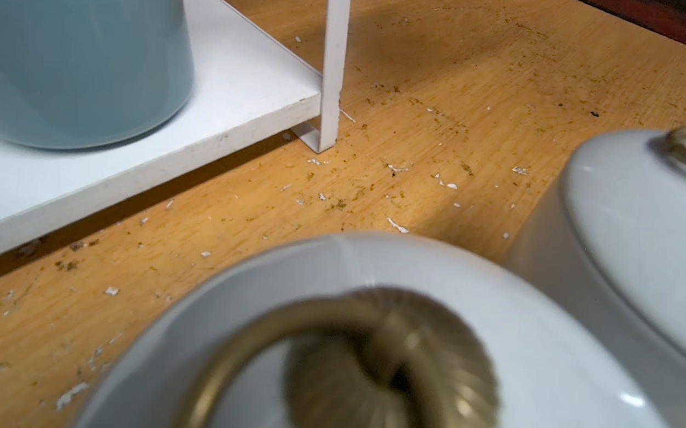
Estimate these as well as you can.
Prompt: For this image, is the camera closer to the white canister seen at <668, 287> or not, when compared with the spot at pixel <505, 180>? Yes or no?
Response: yes

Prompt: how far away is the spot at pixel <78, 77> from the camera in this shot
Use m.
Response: Roughly 0.108 m.

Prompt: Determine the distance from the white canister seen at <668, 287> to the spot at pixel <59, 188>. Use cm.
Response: I'd say 15.9 cm.

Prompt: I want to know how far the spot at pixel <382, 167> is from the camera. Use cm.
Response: The camera is 19.7 cm from the spot at pixel <382, 167>.

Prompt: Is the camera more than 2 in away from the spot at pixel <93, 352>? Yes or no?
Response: yes

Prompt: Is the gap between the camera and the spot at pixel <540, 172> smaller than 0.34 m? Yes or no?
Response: yes

